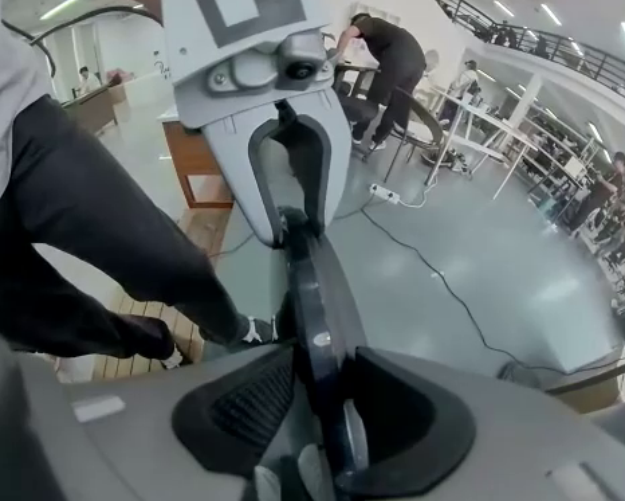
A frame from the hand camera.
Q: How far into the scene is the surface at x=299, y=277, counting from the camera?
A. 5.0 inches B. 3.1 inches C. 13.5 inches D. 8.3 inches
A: A.
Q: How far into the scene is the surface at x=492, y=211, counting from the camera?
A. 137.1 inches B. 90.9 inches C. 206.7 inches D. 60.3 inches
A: D.
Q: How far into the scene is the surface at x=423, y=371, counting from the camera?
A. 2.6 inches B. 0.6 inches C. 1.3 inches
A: A.
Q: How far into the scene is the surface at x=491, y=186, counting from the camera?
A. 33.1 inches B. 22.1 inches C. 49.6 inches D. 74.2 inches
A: D.
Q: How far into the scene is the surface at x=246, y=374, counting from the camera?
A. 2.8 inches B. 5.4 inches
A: A.
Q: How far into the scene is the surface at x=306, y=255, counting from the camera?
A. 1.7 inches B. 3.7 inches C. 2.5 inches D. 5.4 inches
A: D.
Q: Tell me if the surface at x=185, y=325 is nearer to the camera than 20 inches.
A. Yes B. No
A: B.
